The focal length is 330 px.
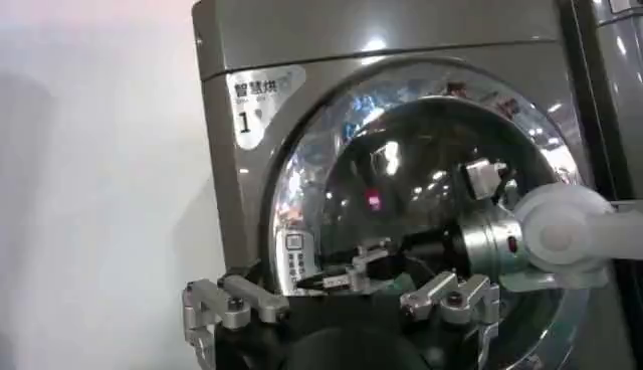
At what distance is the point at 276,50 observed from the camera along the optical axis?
0.645 metres

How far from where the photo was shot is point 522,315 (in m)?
0.547

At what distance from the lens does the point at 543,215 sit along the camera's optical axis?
1.223 feet

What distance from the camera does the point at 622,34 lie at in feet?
2.054

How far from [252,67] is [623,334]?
86.5 cm

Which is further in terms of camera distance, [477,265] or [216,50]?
[216,50]

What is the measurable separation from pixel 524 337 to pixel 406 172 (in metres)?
0.325

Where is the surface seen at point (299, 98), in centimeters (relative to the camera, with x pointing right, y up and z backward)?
(-4.3, 17.4, -63.4)

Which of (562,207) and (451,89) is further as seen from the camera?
(451,89)

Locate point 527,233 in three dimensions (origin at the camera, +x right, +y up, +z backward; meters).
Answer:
(0.236, -0.051, -0.379)

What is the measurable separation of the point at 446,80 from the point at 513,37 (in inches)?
8.78

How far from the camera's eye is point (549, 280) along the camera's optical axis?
1.276 ft

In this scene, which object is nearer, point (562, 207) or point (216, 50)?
point (562, 207)

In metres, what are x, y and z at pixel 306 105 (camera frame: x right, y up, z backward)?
(-0.030, 0.160, -0.632)

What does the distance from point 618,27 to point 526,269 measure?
562mm

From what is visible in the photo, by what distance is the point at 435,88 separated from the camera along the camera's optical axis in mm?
572

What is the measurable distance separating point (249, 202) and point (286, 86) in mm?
232

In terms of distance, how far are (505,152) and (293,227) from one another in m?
0.405

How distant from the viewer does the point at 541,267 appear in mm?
383

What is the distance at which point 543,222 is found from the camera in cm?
37.1

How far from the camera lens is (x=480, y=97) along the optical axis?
58.0 cm
